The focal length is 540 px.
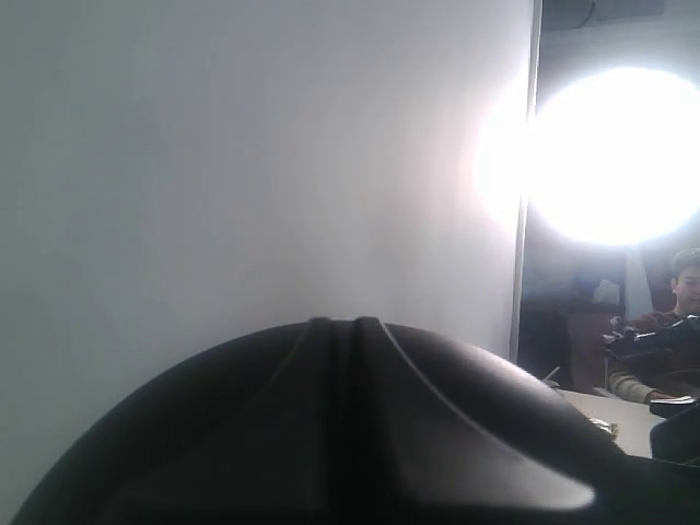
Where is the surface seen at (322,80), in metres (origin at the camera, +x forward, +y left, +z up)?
(0.682, 0.032, 0.199)

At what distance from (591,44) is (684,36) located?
0.43 m

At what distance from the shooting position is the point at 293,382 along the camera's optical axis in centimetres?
8.7

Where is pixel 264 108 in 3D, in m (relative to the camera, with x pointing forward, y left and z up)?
(0.603, 0.093, 0.144)

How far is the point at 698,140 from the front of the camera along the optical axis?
81.43 inches

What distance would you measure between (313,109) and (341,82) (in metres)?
0.07

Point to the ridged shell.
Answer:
(350, 438)

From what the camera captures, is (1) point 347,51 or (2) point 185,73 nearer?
(2) point 185,73

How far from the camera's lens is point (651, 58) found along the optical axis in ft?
9.17

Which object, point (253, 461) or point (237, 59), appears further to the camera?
point (237, 59)

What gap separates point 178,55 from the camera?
1.663ft

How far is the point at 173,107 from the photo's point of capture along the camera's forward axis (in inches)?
19.96

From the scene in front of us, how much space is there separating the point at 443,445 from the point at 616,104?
98.14 inches

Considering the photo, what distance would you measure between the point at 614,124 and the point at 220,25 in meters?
2.09

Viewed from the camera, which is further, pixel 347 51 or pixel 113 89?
pixel 347 51

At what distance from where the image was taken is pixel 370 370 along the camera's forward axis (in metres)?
0.09

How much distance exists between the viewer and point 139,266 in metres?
0.48

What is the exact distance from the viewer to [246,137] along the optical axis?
0.58m
